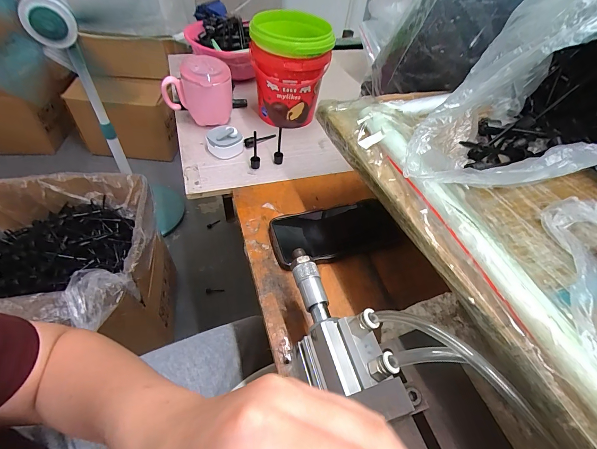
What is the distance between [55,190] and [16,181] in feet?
0.26

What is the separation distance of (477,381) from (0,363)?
35.3 cm

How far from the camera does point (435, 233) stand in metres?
0.23

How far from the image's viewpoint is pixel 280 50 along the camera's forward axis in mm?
451

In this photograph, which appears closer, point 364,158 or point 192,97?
point 364,158

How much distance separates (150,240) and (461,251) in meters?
0.66

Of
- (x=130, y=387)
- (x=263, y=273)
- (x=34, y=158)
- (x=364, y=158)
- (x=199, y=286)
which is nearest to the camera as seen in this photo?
(x=130, y=387)

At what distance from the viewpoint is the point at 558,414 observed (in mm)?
161

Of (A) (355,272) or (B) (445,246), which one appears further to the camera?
(A) (355,272)

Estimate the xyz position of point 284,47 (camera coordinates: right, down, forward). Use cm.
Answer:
(-2.0, -26.0, 44.8)

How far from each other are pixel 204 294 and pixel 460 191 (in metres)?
1.01

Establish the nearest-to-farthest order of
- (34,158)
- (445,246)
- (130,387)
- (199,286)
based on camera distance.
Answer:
(130,387)
(445,246)
(199,286)
(34,158)

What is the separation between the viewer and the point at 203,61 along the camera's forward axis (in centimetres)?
48.4

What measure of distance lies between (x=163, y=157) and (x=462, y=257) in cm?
166.9

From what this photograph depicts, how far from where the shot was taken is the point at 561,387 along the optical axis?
0.16 metres

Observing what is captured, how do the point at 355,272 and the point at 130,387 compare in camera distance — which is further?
the point at 355,272

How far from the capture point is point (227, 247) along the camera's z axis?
129.5cm

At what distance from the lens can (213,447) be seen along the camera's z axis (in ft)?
0.38

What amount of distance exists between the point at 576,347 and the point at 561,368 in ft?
0.04

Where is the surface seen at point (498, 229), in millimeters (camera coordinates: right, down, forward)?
(159, 4, 242)

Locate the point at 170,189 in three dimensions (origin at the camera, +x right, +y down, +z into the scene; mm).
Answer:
(-586, -159, 1390)

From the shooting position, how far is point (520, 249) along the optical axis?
0.23 metres

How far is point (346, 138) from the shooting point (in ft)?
1.04
